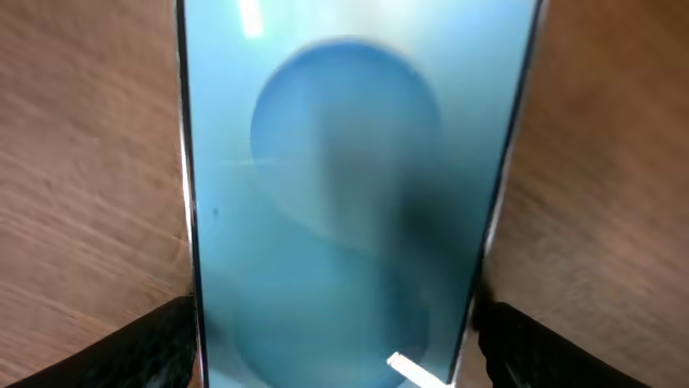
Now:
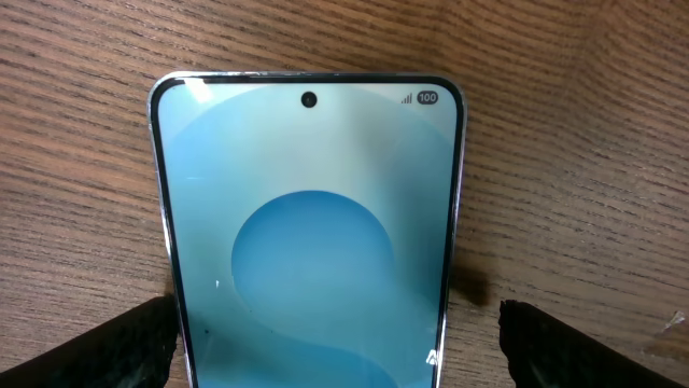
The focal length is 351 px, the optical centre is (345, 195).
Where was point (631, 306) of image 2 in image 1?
out of view
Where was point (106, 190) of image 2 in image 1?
[532, 201]
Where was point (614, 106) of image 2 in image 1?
out of view
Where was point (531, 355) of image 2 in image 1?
on the gripper
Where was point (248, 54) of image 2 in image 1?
out of view
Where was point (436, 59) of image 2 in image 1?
out of view
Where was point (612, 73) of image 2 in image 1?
out of view
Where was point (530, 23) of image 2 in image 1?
out of view
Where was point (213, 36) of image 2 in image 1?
out of view
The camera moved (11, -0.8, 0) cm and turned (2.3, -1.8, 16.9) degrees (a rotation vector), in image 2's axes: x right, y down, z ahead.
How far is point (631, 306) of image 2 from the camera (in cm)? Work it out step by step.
Same point in image 1: out of view, so can't triangulate
Depth: about 10.7 cm
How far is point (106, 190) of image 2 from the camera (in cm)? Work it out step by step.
Same point in image 1: (532, 201)
Lens distortion: small
Corrected for the turn = (532, 201) rotated by (-2.3, 1.8, -16.9) degrees = (542, 158)
Parallax in x = 542 - 106 = 436 px
Pixels from centre = 542 - 345 = 197 px
Depth = (focal length * move right - pixels from centre * move ahead) / parallax = (351 * 11 - 197 * 0) / 436 = (3861 - 0) / 436 = 3861 / 436 = 8.9 cm
